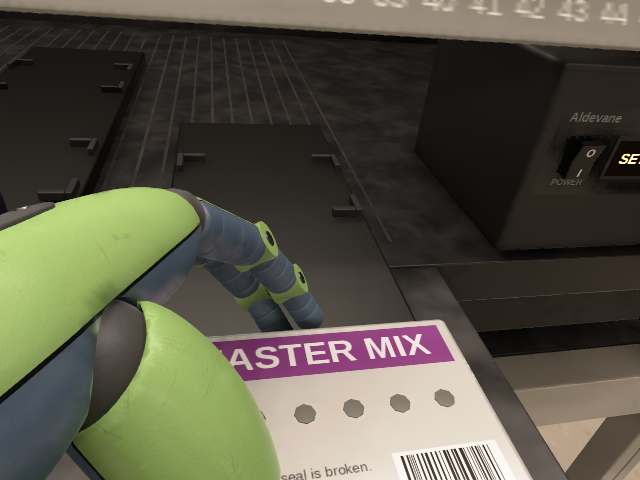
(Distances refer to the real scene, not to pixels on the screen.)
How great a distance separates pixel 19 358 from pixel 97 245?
0.089ft

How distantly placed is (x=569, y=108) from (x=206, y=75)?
1.697 ft

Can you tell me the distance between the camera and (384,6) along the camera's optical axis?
21.8 centimetres

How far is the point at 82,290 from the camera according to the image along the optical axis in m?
0.071

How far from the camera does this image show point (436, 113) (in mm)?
455

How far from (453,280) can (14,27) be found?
33.69 inches

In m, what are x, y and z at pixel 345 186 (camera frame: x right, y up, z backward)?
(0.022, 0.046, -0.394)

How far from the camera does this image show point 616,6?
24.4 centimetres

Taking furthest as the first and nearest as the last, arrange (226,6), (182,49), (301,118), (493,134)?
1. (182,49)
2. (301,118)
3. (493,134)
4. (226,6)

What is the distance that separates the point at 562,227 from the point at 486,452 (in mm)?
258

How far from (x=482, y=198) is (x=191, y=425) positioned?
0.346m

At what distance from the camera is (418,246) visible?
362mm

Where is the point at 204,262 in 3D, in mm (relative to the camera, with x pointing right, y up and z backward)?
(-47, -9, -186)

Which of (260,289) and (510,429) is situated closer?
(260,289)

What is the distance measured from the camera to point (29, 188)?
13.54 inches

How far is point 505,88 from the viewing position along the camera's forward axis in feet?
1.132

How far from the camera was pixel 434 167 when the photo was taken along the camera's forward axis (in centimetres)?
46.3

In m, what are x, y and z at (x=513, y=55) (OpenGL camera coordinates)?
(0.140, 0.133, -0.335)

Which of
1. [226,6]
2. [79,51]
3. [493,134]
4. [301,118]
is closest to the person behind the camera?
[226,6]

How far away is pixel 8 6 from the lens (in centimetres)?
18.6

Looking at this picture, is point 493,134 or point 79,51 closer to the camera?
point 493,134

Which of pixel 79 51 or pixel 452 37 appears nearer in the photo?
pixel 452 37

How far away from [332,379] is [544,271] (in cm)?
26.3
